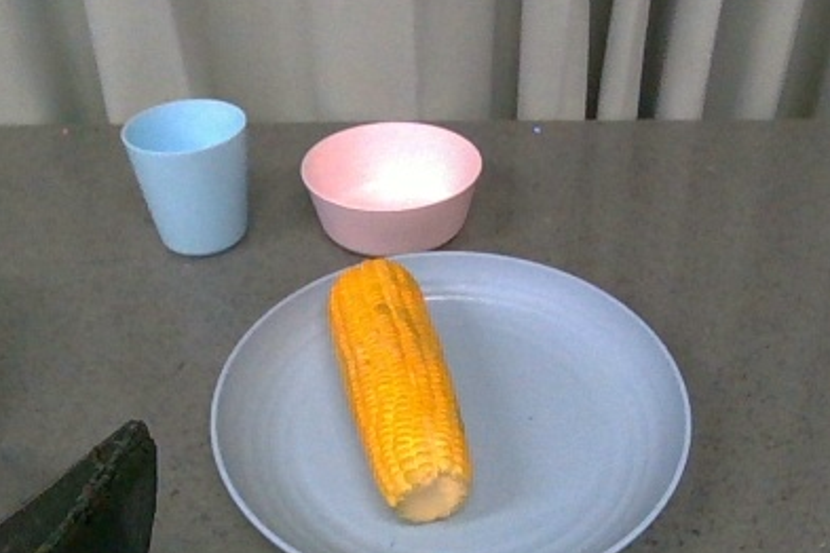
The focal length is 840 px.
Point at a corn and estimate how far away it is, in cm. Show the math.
Position in the image: (398, 378)
Endpoints: (352, 405), (449, 376)
Span in pixels = √((449 − 352)² + (405 − 376)²) = 101 px
Physical span ≈ 4.5 cm
Depth = focal length × physical span ÷ span in pixels = 840 × 4.5 ÷ 101 = 37.4 cm
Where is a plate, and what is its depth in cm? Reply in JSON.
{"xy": [567, 423], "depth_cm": 40.9}
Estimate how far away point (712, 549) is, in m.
0.354
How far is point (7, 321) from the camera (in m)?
0.488
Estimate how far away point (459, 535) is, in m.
0.355
